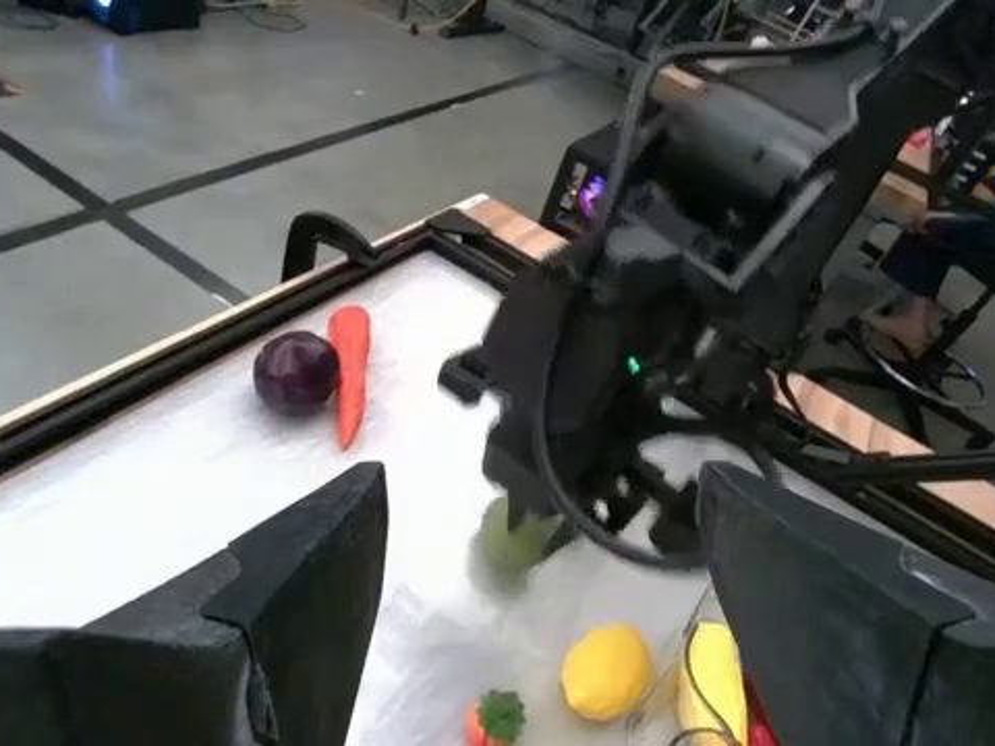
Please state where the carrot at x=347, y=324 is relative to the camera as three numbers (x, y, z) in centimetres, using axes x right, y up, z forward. (-12.0, 5.0, 60.1)
